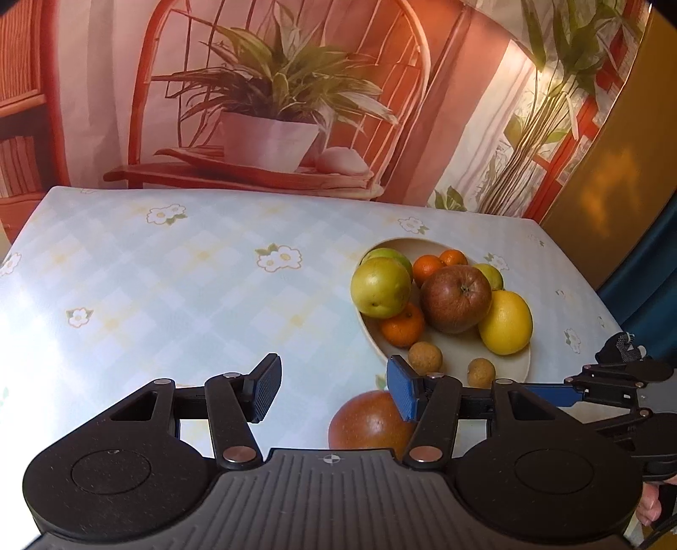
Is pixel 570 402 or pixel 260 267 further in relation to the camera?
pixel 260 267

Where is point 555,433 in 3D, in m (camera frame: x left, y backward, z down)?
(-0.055, -0.056, 0.036)

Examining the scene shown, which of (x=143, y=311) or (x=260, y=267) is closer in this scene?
(x=143, y=311)

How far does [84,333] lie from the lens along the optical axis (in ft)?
0.62

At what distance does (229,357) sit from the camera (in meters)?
0.22

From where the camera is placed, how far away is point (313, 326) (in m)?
0.26

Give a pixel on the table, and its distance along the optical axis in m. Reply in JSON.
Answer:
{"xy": [169, 288], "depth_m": 0.242}

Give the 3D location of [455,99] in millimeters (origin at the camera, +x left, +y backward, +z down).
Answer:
(-201, -420, -300)

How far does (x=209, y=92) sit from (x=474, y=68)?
39.5 centimetres

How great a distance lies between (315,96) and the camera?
0.38m

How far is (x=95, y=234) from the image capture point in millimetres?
257

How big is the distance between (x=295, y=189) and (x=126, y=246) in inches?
11.25

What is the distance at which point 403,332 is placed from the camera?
0.800 feet

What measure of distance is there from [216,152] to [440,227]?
342 millimetres

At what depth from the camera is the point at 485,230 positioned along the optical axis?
18.47 inches

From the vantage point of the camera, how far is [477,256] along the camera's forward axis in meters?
0.41

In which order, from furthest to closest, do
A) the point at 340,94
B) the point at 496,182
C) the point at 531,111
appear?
the point at 496,182, the point at 531,111, the point at 340,94

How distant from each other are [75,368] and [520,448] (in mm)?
257
